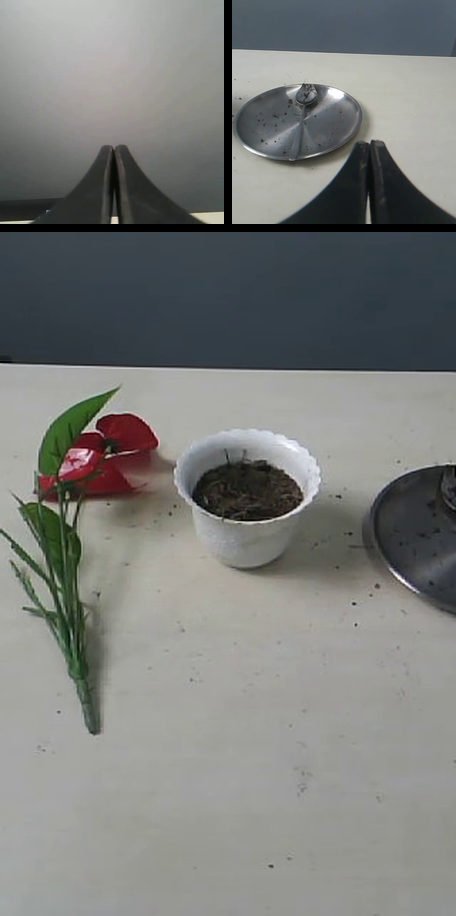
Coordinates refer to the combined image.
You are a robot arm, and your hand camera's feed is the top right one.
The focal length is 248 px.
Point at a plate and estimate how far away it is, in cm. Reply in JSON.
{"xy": [331, 121], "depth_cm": 42.6}
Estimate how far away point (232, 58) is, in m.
0.608
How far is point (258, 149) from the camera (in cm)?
35.3
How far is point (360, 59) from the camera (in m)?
0.653
